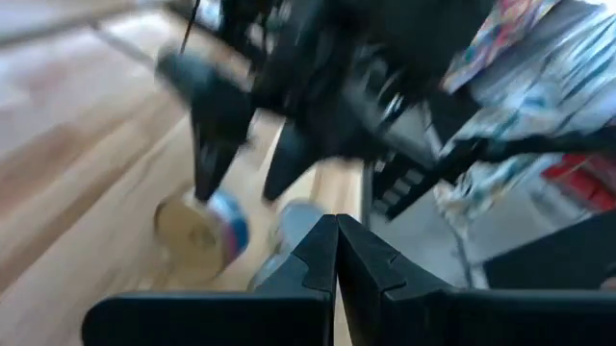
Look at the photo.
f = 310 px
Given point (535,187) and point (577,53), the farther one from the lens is point (535,187).
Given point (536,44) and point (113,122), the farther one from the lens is point (536,44).
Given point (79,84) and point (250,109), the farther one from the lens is point (79,84).
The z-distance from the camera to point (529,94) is 250 cm.
